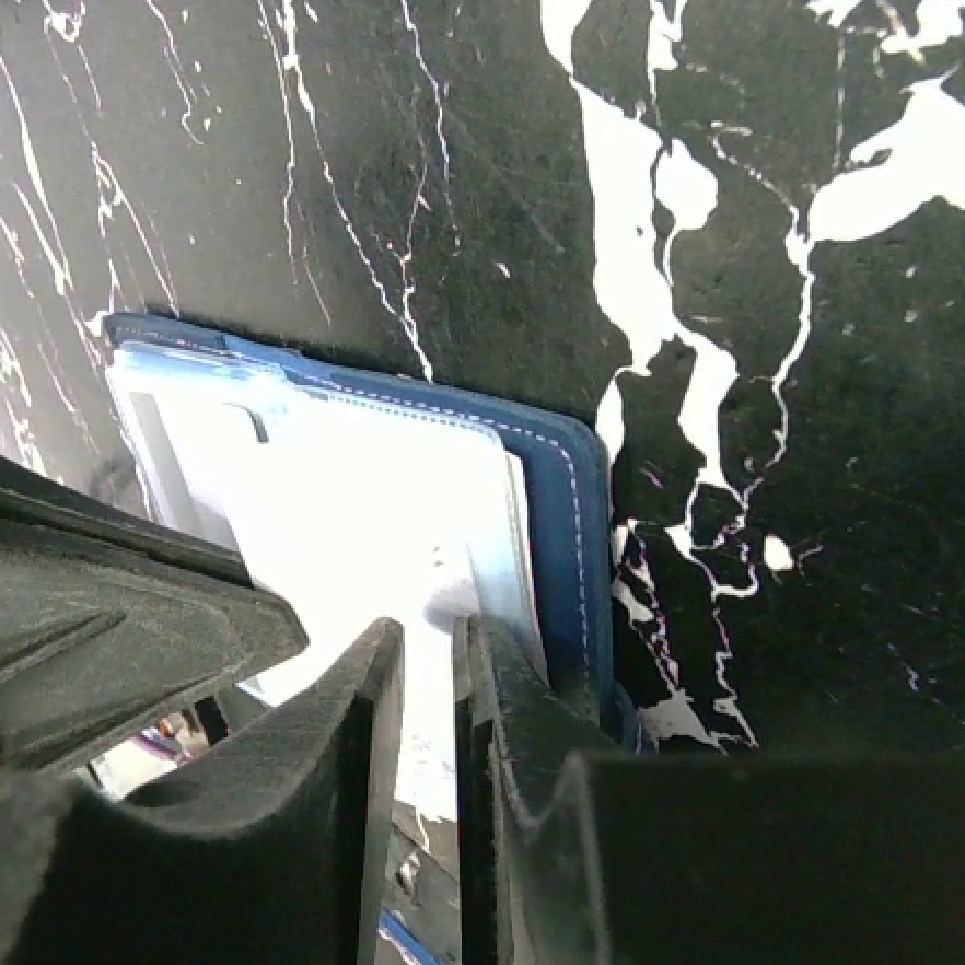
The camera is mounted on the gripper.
**Question:** Distance between end-effector fingertips and the blue cover at (565,458)? Tell me briefly.
**Answer:** 4.7 cm from the fingertips.

